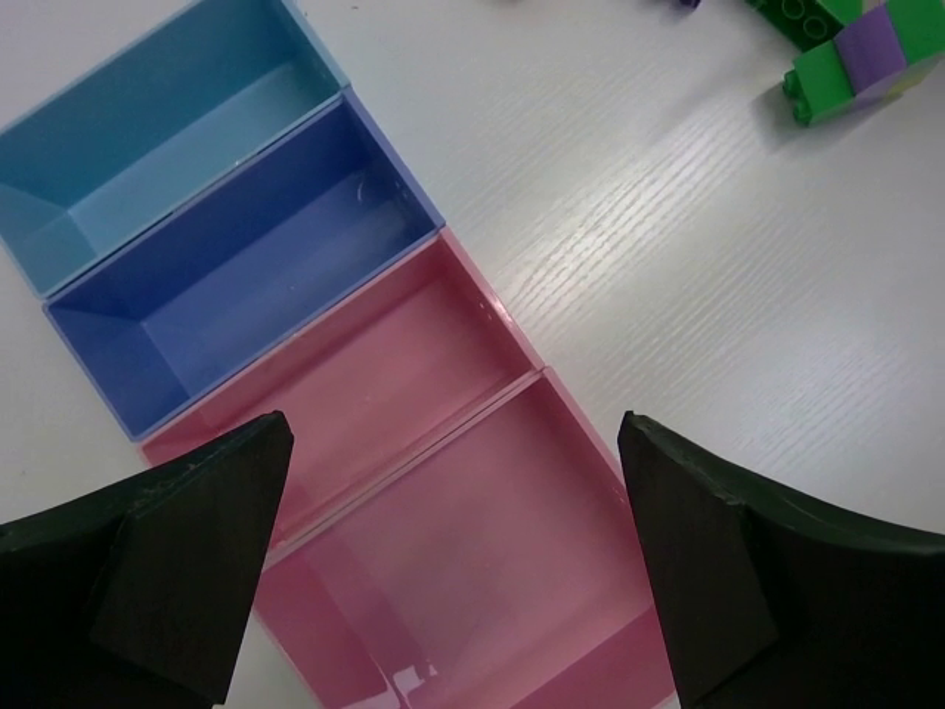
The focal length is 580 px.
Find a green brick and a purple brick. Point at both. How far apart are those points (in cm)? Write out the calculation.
Green brick: pixel (818, 87), depth: about 29.3 cm
Purple brick: pixel (867, 43), depth: about 27.4 cm
Difference in the image plane: about 1.7 cm
Depth difference = 29.3 - 27.4 = 1.9 cm
Total distance = sqrt(difference in the image plane^2 + depth difference^2) = sqrt(1.7^2 + 1.9^2) = 2.5 cm
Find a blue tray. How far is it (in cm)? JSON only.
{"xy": [313, 217], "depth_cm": 32.0}
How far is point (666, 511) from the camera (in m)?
0.115
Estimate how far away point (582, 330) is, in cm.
32.0
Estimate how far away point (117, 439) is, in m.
0.321
